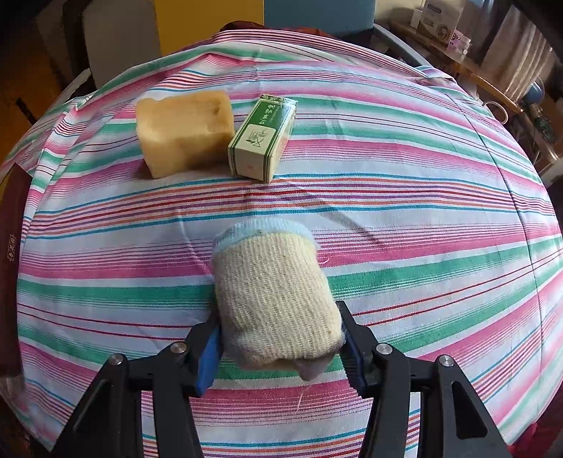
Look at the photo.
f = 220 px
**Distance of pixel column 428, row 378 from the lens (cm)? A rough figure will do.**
6 cm

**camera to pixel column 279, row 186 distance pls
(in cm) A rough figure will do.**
16 cm

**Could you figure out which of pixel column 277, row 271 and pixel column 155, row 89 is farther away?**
pixel column 155, row 89

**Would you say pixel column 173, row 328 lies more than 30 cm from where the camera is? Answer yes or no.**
no

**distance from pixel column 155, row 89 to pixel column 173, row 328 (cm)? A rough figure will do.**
26 cm

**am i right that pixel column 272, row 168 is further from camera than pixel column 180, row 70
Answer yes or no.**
no

